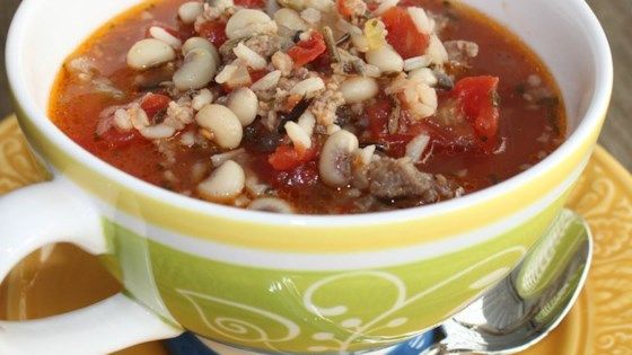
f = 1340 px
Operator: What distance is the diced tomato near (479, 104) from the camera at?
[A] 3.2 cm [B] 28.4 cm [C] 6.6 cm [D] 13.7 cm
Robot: [B] 28.4 cm
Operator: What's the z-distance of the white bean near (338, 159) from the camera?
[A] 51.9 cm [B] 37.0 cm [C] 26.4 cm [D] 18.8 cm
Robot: [C] 26.4 cm
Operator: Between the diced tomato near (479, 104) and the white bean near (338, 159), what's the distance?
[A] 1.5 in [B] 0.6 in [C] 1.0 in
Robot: [A] 1.5 in
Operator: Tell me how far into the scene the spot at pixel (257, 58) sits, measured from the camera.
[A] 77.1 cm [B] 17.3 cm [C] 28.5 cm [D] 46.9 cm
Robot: [C] 28.5 cm
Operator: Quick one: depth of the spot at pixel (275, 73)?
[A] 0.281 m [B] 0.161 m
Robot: [A] 0.281 m
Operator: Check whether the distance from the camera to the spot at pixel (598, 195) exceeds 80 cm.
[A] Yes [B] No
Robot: [B] No
